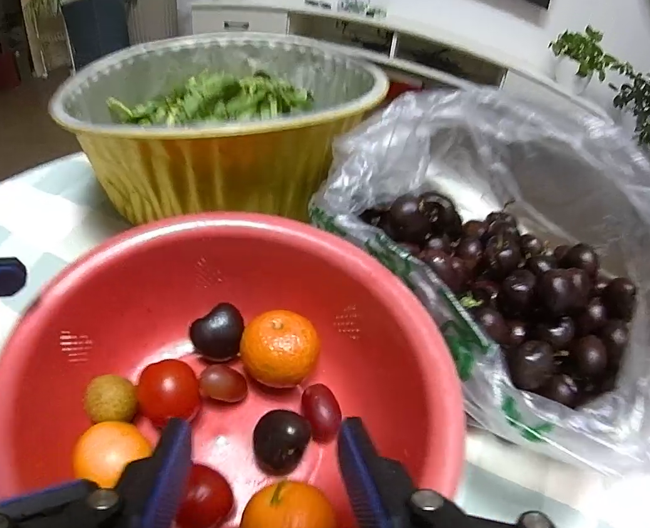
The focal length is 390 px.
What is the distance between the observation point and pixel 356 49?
1.63 metres

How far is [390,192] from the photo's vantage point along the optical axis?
242 millimetres

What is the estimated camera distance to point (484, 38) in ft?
5.20

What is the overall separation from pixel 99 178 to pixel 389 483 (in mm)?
278

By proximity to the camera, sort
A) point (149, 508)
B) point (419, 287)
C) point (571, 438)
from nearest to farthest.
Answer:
point (149, 508) < point (571, 438) < point (419, 287)

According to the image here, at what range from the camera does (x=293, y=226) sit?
0.643 ft

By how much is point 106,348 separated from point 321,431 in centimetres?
11.7

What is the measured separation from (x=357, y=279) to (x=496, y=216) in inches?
6.64

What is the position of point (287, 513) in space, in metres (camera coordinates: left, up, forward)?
(0.011, -0.092, 0.121)

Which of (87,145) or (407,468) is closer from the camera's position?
(407,468)

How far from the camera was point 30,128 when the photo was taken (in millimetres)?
1411

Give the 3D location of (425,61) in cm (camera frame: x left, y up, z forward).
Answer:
(-50.2, 96.8, 160.6)

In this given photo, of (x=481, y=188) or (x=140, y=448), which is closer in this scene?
(x=140, y=448)

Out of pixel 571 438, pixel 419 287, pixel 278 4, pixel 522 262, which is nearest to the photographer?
pixel 571 438

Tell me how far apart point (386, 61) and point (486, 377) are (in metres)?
1.76

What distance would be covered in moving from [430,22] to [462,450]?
6.744ft

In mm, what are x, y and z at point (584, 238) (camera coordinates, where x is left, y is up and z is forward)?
(-198, 28, 244)

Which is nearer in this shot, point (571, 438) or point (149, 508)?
point (149, 508)

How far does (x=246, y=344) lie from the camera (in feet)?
0.58

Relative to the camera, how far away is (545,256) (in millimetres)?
248

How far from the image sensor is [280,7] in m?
1.50

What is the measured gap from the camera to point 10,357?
0.12 meters

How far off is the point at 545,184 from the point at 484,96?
69 mm
